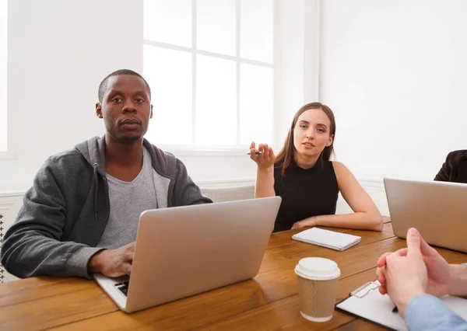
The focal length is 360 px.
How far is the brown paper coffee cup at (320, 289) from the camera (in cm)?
66.6
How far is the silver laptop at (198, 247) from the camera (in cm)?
71.2
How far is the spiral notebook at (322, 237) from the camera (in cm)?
126.9
